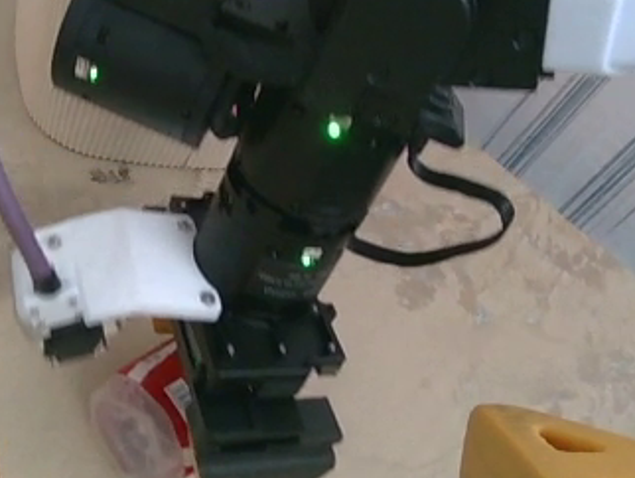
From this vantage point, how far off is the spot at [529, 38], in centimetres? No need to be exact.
The camera is 21 cm from the spot at [529, 38].

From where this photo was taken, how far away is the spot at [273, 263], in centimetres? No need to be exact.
The spot at [273, 263] sits about 29 cm away.

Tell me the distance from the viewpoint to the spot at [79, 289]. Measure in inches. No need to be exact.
The spot at [79, 289] sits about 11 in away.

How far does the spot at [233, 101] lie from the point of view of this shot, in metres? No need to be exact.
The spot at [233, 101] sits about 0.26 m away.

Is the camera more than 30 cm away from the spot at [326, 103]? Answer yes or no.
No.

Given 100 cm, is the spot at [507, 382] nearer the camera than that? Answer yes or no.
Yes.

